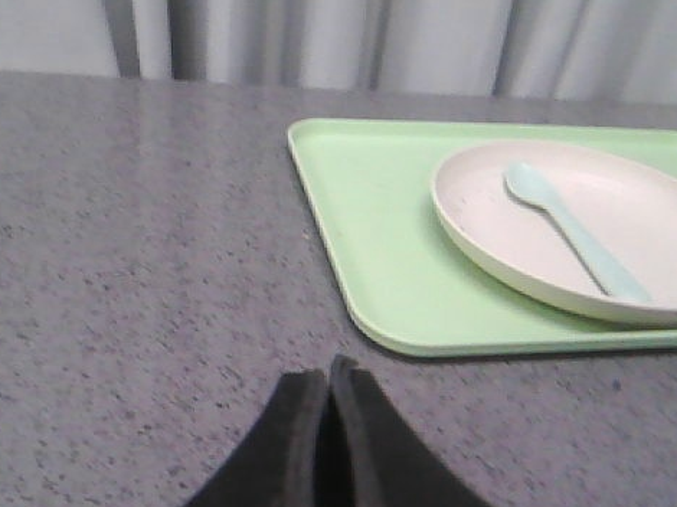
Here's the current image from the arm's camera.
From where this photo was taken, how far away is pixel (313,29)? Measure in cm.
64.3 cm
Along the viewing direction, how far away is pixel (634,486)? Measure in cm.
29.8 cm
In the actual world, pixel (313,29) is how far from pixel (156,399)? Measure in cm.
43.5 cm
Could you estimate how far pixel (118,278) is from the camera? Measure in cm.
37.3 cm
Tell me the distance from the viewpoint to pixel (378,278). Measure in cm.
40.1 cm
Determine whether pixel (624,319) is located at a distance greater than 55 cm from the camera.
No
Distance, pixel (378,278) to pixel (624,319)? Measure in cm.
13.1 cm
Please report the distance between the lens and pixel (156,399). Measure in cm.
30.4 cm
